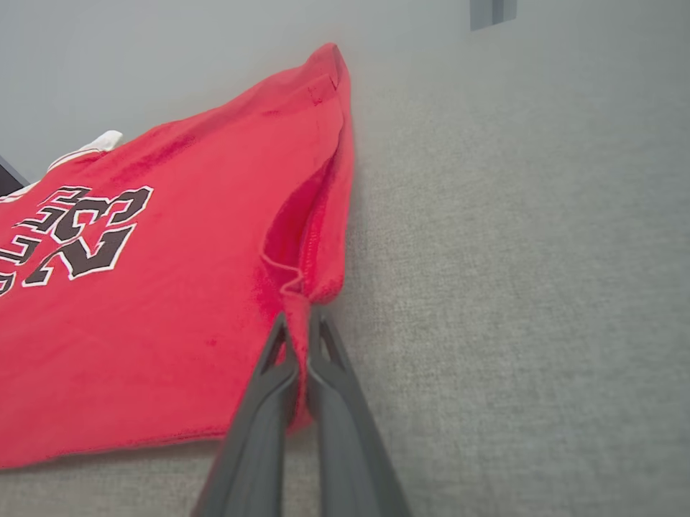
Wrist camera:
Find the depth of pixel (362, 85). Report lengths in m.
0.28m.
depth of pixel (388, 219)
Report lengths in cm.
16cm.
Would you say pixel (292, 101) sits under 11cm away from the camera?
No.
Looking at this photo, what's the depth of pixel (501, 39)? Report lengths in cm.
27cm.
